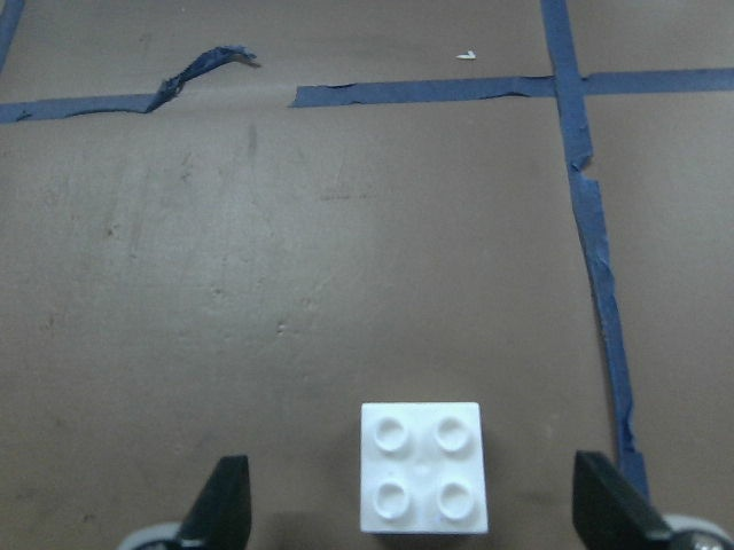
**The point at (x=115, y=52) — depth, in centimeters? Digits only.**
22.7

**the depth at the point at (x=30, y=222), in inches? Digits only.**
7.8

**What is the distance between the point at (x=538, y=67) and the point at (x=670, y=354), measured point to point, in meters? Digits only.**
0.116

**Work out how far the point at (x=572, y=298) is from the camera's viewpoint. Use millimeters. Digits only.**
171

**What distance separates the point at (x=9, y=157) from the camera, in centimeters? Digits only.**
21.1

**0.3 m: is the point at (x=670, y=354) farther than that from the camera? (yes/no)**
No.

